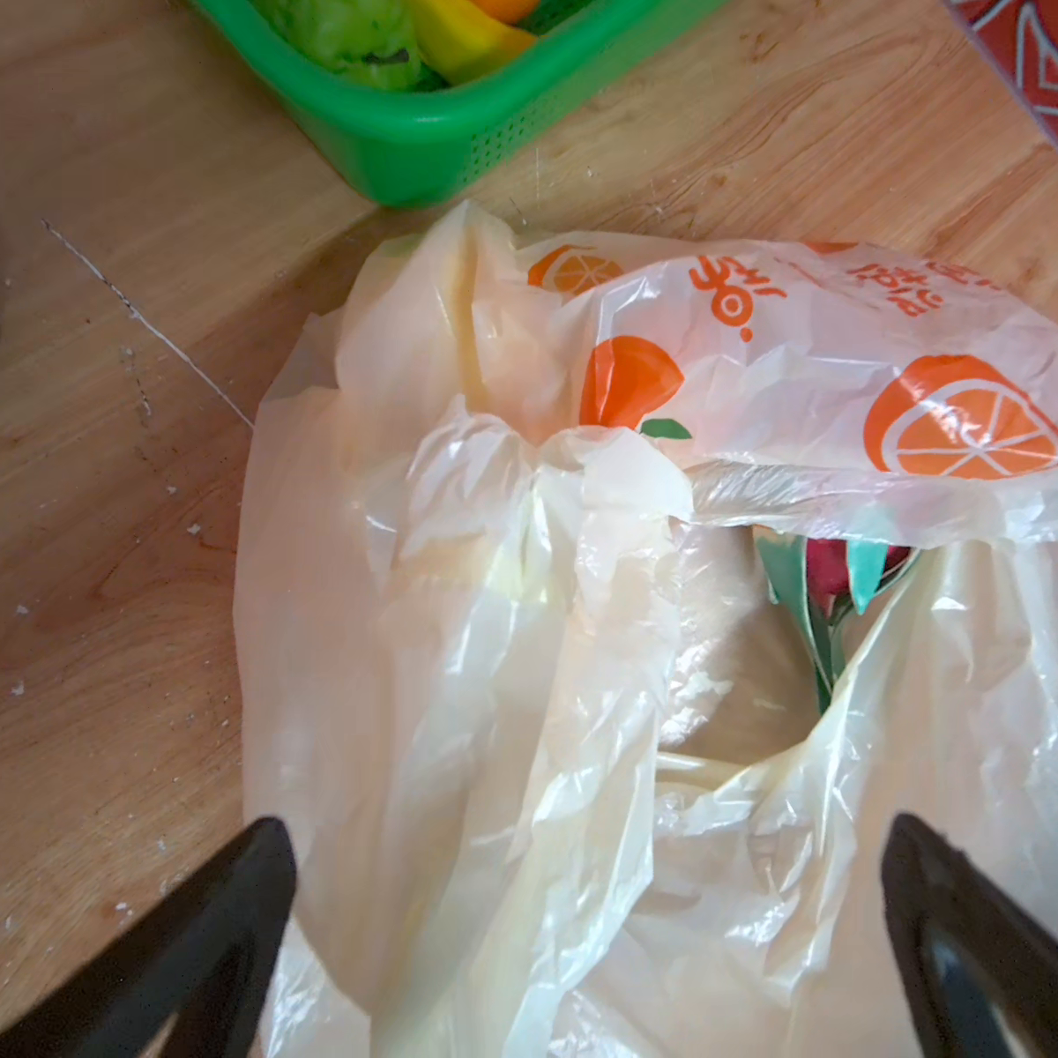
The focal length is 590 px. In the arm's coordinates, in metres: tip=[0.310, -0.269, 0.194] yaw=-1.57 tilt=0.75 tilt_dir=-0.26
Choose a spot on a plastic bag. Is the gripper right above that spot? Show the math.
Plastic bag: pixel (572, 799)
Where the gripper would land: (534, 800)
Gap right in the image ≈ 0.010 m
Gap up in the image ≈ -0.002 m
Image right, in the arm's axes = (cos(yaw), sin(yaw)) = (cos(-1.57), sin(-1.57)) = (0.001, -1.000)
Image up, in the arm's axes = (-sin(yaw), cos(yaw)) = (1.000, 0.001)
Move = gap right × image right + gap up × image up = 0.010 × (0.001, -1.000) + (-0.002) × (1.000, 0.001) = (-0.002, -0.010) m
Target = tip + move = (0.310, -0.269) + (-0.002, -0.010) = (0.308, -0.279) m
Distance to move = √((-0.002)² + (-0.010)²) = 0.010 m
Lined up (within 0.02 m)? 0.010 < 0.02, so yes
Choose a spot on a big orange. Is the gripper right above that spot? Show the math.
Big orange: pixel (954, 424)
Where the gripper would land: (534, 800)
Gap right in the image ≈ 0.126 m
Gap up in the image ≈ 0.094 m
Image right, in the arm's axes = (cos(yaw), sin(yaw)) = (cos(-1.57), sin(-1.57)) = (0.001, -1.000)
Image up, in the arm's axes = (-sin(yaw), cos(yaw)) = (1.000, 0.001)
Move = gap right × image right + gap up × image up = 0.126 × (0.001, -1.000) + 0.094 × (1.000, 0.001) = (0.094, -0.126) m
Target = tip + move = (0.310, -0.269) + (0.094, -0.126) = (0.404, -0.395) m
Distance to move = √(0.094² + (-0.126)²) = 0.157 m
Lined up (within 0.02 m)? 0.157 ≥ 0.02, so no
